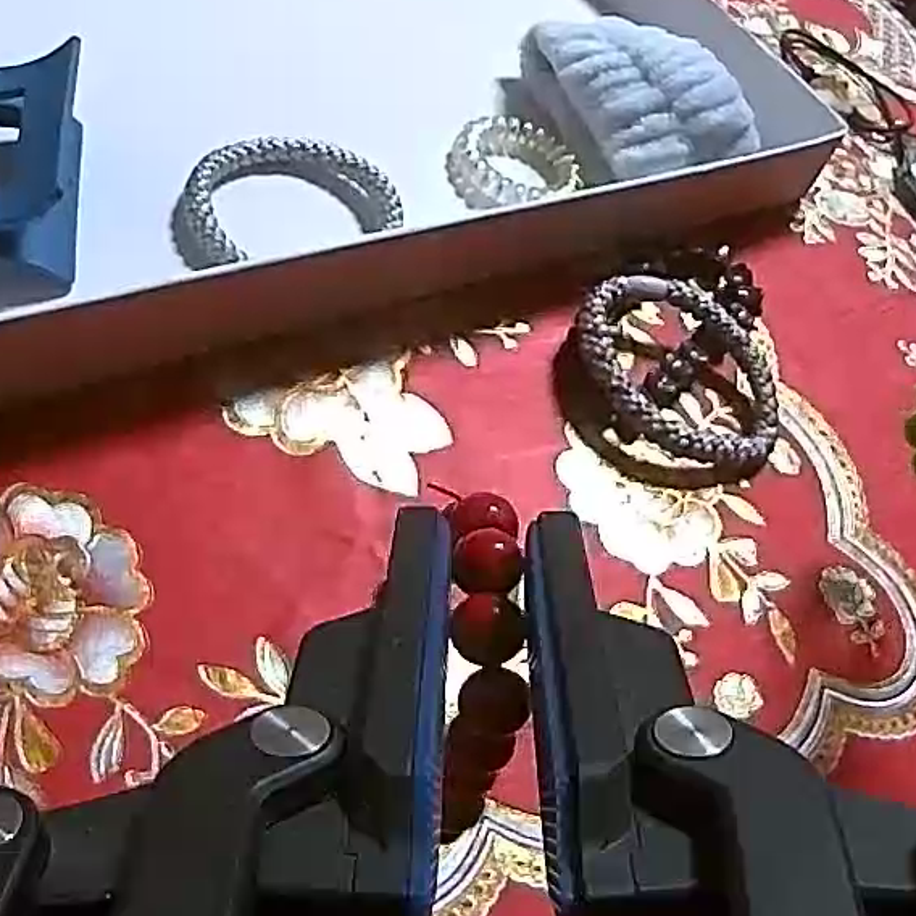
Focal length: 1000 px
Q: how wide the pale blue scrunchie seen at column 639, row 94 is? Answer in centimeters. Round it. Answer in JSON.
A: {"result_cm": 7}
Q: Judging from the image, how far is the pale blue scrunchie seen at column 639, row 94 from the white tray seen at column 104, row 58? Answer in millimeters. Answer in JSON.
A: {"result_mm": 171}
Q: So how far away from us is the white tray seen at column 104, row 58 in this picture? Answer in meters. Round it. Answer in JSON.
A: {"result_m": 0.30}
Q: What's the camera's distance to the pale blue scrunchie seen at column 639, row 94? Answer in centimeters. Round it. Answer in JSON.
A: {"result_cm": 30}
